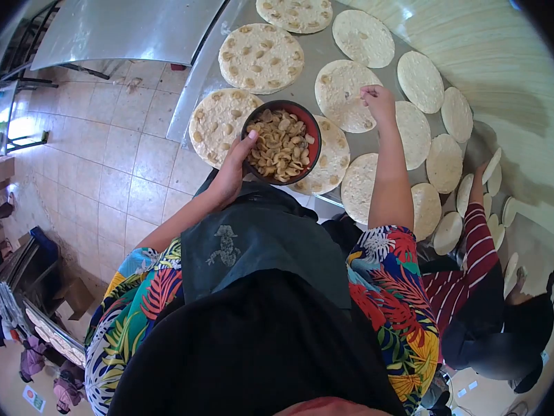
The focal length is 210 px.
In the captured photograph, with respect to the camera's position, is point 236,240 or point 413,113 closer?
point 236,240

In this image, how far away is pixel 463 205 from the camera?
0.662 metres

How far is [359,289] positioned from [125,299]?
278 mm

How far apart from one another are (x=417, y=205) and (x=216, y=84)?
2.237 ft

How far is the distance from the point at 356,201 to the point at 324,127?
0.214 metres

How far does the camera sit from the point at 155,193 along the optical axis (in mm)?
1238

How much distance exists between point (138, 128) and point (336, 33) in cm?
126.6

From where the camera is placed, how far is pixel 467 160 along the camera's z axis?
610 mm

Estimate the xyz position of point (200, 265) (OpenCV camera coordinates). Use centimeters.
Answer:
(-8.0, 6.0, 20.8)

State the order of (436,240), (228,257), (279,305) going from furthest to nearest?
(436,240)
(228,257)
(279,305)

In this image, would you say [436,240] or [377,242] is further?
[436,240]

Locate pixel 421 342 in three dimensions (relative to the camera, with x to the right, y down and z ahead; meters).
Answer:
(0.146, 0.129, 0.143)

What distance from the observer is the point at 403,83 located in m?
0.464

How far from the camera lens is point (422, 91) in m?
0.467

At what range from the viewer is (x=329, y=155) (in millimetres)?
513

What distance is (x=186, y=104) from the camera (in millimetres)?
473

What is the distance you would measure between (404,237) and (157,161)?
136.2 centimetres

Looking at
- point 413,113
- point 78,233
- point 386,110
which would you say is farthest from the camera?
point 78,233

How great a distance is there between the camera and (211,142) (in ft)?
1.531

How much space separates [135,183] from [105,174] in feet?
0.972

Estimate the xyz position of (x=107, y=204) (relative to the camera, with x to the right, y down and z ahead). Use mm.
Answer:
(-1216, -42, 1174)

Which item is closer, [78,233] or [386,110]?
[386,110]

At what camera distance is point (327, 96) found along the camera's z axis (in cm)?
46.6
